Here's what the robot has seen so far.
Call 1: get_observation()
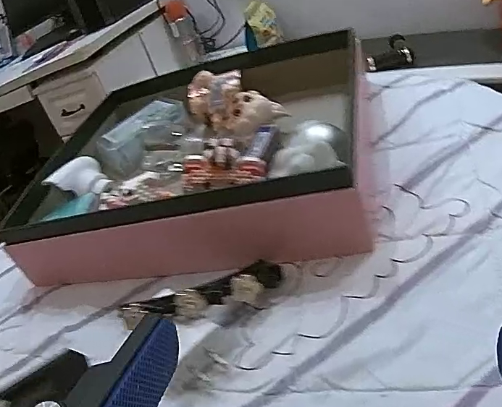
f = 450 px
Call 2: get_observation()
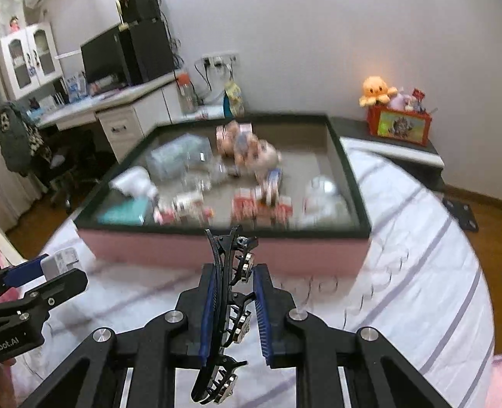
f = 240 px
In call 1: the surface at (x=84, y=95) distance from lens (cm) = 127.0
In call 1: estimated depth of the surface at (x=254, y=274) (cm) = 25.0
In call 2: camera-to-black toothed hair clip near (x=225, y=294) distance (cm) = 10.0
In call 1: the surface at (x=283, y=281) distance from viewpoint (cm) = 25.4
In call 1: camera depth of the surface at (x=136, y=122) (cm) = 43.8
